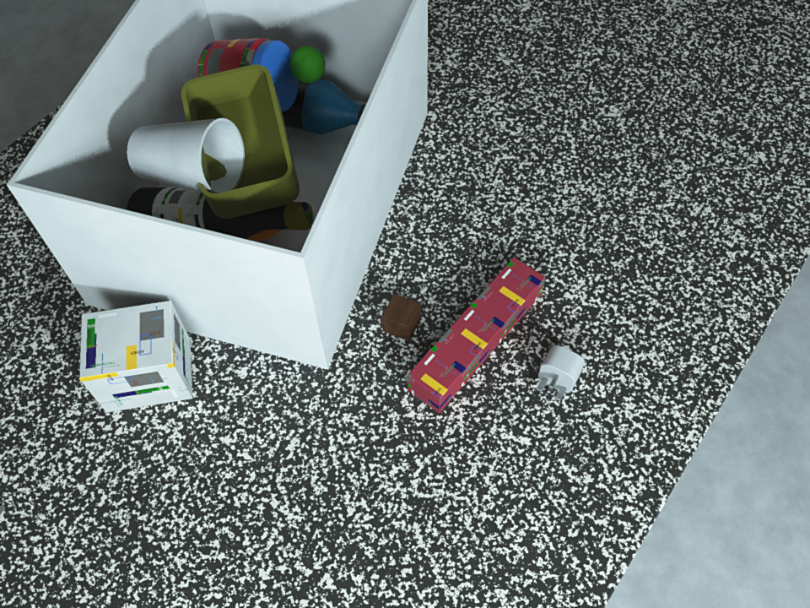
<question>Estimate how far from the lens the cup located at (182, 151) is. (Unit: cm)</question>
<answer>82.9</answer>
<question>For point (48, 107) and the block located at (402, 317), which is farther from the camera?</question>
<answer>point (48, 107)</answer>
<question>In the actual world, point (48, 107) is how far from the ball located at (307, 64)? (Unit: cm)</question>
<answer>128.3</answer>
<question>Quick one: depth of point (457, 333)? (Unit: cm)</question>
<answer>90.0</answer>
